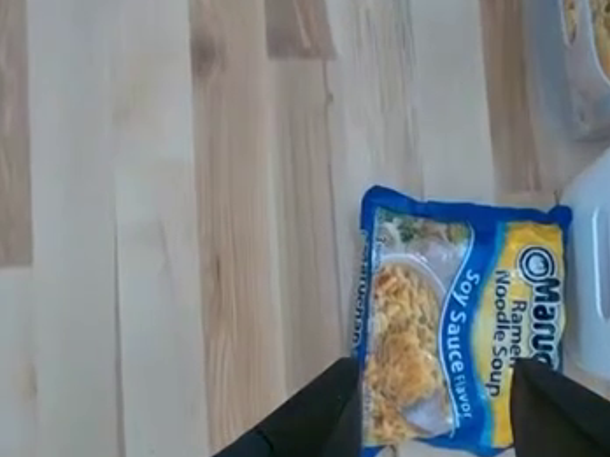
Q1. Question for the scene: gripper goes 9 cm ahead in its facing direction — is the blue noodle packet still beyond it? Answer yes or no.
A1. Yes

Q2. Is the blue noodle packet found on the right side of the jaws from the camera's view? Answer yes or no.
A2. Yes

